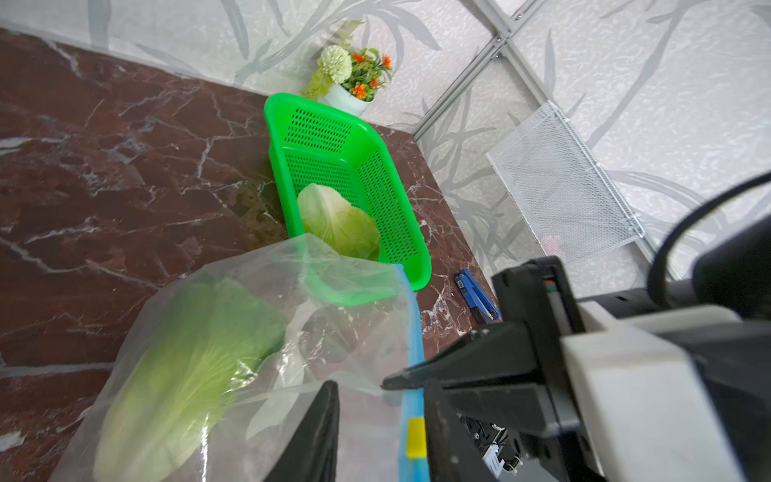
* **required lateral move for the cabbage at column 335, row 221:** left
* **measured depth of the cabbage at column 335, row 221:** 422 millimeters
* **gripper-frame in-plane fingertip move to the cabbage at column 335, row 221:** left: 74 millimeters, down: 79 millimeters
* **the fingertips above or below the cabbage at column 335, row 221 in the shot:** below
